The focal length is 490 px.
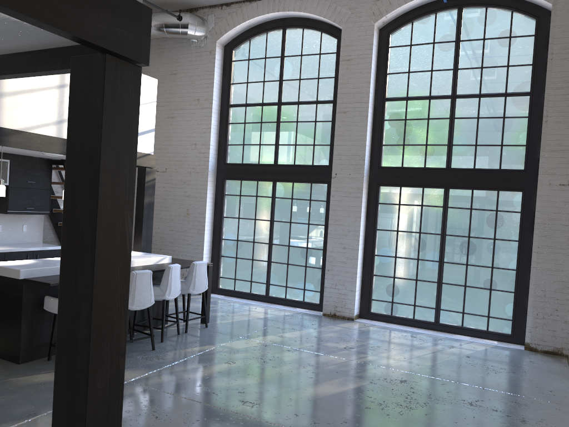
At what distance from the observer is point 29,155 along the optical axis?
7.66 meters

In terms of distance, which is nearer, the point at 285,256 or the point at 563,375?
the point at 563,375

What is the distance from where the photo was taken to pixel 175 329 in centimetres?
668

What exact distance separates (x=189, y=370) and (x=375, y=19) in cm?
596

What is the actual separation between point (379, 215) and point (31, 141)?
514 centimetres

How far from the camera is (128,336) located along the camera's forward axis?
621 centimetres

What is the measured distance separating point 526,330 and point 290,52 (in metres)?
5.92

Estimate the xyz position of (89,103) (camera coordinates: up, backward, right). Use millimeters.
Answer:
(374, -1563, -618)

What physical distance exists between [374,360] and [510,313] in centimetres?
260

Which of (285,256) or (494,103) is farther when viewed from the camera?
(285,256)

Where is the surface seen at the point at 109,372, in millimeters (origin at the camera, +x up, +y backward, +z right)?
(-505, -1640, -582)

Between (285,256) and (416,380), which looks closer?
(416,380)

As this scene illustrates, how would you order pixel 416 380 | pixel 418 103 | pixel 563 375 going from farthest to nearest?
1. pixel 418 103
2. pixel 563 375
3. pixel 416 380

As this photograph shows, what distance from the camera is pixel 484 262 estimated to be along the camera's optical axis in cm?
735

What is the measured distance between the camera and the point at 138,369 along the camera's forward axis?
503cm

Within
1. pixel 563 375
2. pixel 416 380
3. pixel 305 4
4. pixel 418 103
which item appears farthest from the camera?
pixel 305 4

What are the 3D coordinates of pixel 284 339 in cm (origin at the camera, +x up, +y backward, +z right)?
(-157, -651, 0)

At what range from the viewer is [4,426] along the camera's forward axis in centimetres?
364

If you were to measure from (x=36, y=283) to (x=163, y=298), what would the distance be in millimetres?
1475

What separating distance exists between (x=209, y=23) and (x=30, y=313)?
6.35 meters

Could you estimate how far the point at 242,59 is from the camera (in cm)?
927

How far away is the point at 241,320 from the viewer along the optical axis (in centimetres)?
744

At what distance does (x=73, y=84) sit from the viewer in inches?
62.9
